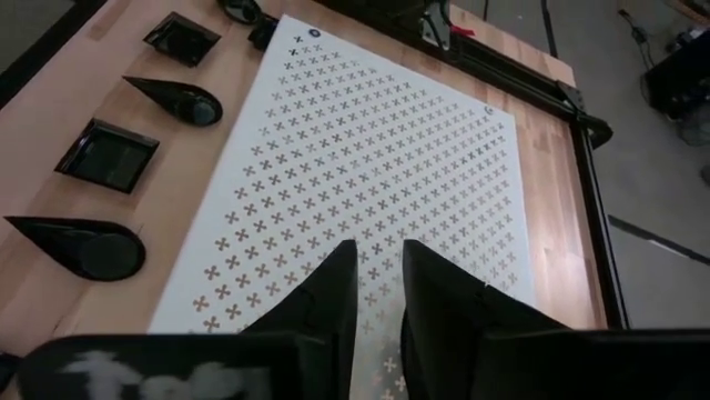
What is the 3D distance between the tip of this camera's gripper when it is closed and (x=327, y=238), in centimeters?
11.2

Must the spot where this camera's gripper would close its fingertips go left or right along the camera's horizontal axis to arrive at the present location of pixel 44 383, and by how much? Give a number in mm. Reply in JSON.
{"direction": "left", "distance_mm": 41}

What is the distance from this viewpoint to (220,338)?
35mm

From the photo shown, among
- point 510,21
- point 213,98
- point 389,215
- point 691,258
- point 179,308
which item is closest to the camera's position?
point 179,308

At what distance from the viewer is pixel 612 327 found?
47.3 cm

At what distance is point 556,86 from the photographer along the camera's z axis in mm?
672

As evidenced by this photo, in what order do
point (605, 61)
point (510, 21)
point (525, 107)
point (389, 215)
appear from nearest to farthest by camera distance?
1. point (389, 215)
2. point (525, 107)
3. point (510, 21)
4. point (605, 61)

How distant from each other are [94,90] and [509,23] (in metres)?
2.83

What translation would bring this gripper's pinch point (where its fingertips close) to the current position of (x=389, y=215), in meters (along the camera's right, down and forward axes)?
(0.013, -0.007, 0.132)

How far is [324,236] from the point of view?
217 mm

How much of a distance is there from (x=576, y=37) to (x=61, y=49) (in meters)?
3.44

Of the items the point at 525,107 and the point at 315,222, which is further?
the point at 525,107

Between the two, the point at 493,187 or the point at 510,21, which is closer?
the point at 493,187

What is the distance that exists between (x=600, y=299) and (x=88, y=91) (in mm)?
669

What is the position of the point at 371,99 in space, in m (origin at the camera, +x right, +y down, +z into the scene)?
(0.014, -0.077, 0.284)

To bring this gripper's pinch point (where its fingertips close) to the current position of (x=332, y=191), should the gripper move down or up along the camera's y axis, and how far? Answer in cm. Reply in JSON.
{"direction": "up", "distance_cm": 2.3}

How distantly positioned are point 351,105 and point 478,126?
120mm

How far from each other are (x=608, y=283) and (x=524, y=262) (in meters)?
0.34

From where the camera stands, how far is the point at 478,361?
6.4cm

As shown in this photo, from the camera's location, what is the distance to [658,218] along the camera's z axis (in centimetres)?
214.5

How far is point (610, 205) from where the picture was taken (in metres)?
2.03

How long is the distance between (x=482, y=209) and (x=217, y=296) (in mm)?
194

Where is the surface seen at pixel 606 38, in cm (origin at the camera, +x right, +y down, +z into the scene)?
(216.5, -136.7, 307.9)

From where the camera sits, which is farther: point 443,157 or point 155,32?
point 155,32

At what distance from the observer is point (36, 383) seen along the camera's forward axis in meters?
0.04

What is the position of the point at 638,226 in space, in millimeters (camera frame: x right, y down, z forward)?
(1614, 159, 2037)

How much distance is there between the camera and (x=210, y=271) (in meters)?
0.18
